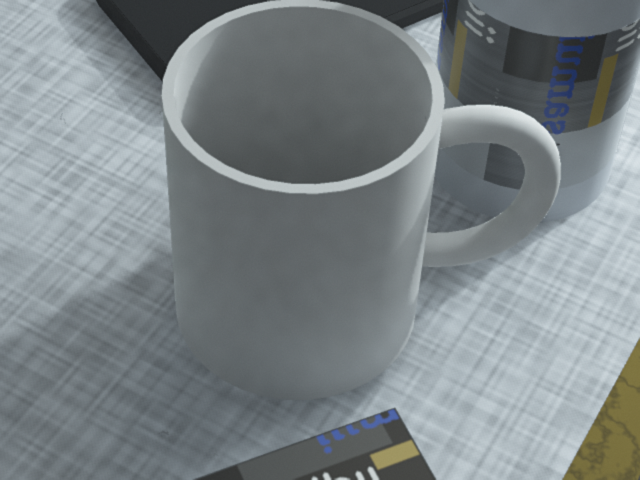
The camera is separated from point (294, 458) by 12.1 inches.
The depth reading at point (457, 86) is 16.9 inches.
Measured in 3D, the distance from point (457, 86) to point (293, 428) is 4.5 inches.
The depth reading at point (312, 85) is 16.1 inches.
